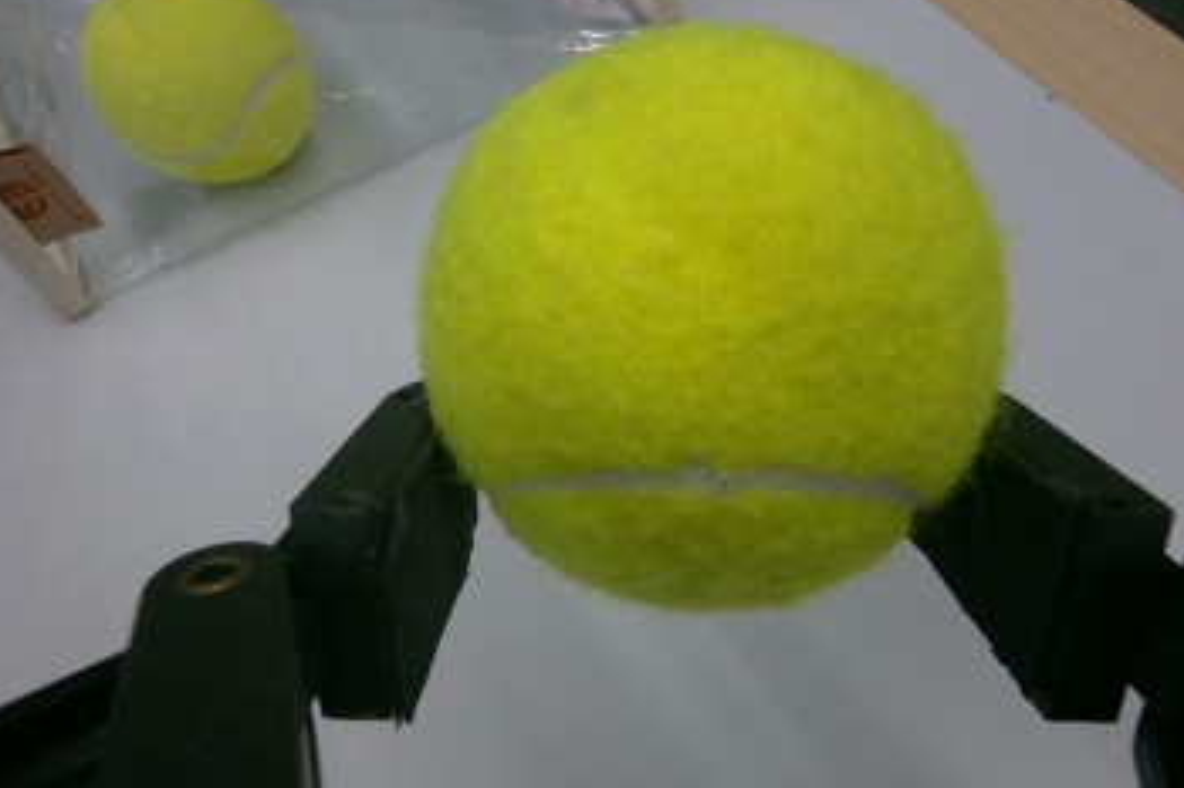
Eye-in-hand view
Q1. Would shifting the tennis ball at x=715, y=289 to the right, in the camera's view, reduce its clearance from the small brown tag at x=18, y=170?
A1. no

Q2. If pixel size alone were used to judge real size, would that method overestimate or underestimate the small brown tag at x=18, y=170 relative to the tennis ball?
A2. underestimate

Q3. Splitting the image down the middle and listing items per half, on which half's list, right or left, does the small brown tag at x=18, y=170 not appear?
A3. right

Q4. If your eyes travel down the frame, which of the small brown tag at x=18, y=170 or the tennis ball is the final one they meet?
A4. the tennis ball

